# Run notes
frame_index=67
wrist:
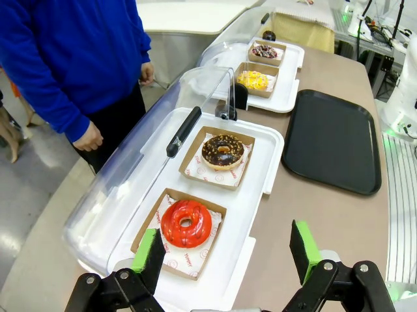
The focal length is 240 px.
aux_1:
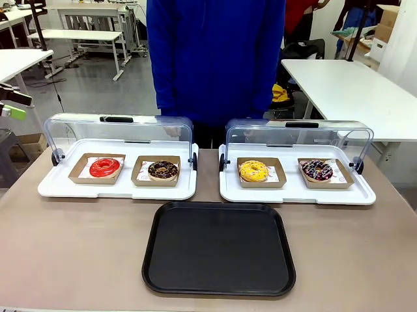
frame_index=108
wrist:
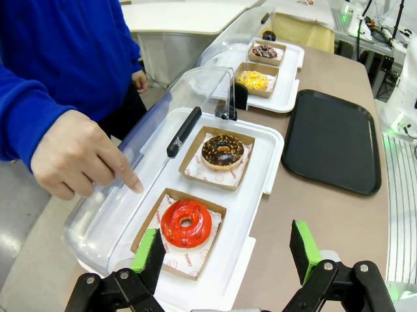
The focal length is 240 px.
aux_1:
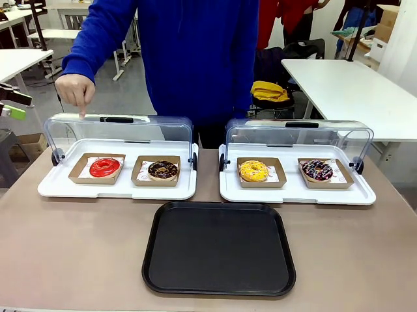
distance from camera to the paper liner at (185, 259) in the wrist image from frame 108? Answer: 39.7 centimetres
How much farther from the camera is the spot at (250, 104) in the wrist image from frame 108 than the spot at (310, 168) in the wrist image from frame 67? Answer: 11.5 centimetres
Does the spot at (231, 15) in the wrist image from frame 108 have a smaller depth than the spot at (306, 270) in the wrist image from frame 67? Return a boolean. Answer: false
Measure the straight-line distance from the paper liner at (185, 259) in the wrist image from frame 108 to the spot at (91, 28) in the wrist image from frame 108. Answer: 58.2 centimetres
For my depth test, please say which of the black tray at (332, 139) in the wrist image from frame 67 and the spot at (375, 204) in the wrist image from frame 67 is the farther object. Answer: the black tray at (332, 139) in the wrist image from frame 67
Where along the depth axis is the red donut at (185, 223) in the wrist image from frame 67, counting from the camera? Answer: 42.1 centimetres
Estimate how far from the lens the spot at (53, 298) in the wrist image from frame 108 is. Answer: 103.1 centimetres
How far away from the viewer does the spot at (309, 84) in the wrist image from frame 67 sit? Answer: 72.3 centimetres
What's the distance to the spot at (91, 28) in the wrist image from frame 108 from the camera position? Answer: 48.5 centimetres
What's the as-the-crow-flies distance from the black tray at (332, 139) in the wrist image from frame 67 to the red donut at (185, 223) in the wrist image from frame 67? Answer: 43.3 centimetres
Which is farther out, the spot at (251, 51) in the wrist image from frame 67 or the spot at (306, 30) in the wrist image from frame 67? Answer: the spot at (306, 30) in the wrist image from frame 67
